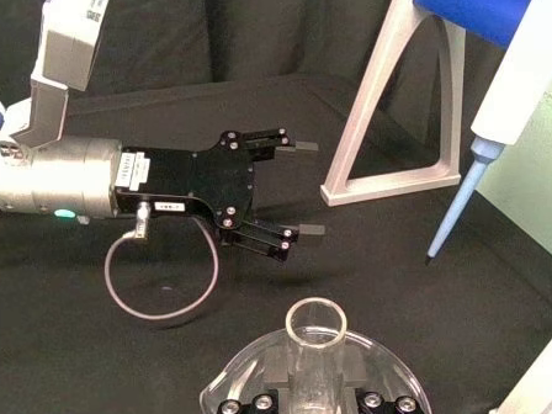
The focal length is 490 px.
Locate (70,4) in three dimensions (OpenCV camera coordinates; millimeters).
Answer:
(-97, -96, 229)

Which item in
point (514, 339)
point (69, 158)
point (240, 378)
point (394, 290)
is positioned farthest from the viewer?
point (394, 290)

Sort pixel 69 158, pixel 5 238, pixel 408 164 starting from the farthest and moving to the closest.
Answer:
pixel 408 164 > pixel 5 238 > pixel 69 158

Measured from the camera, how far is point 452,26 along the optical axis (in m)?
0.441

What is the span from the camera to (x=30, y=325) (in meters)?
0.381

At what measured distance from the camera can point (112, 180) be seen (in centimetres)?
33.5

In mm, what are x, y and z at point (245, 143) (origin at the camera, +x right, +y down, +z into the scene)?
(-23, -49, 376)

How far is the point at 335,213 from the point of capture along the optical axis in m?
0.510

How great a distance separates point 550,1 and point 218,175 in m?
0.228

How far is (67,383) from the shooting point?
342 millimetres

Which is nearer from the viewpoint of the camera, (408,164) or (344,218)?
(344,218)

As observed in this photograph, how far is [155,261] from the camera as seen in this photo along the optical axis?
17.35 inches

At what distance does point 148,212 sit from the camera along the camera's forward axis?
0.341 metres

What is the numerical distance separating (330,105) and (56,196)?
473 millimetres

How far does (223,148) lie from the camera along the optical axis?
14.50 inches

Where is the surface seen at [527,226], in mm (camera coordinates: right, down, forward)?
(450, 34, 860)

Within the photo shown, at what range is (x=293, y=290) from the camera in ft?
1.385

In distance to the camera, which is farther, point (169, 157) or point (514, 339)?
point (514, 339)

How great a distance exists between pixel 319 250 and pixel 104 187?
8.43 inches

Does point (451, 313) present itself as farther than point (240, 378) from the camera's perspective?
Yes

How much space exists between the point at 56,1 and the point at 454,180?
0.456m

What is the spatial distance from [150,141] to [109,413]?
38.1 centimetres

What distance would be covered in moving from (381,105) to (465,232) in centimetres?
40.6
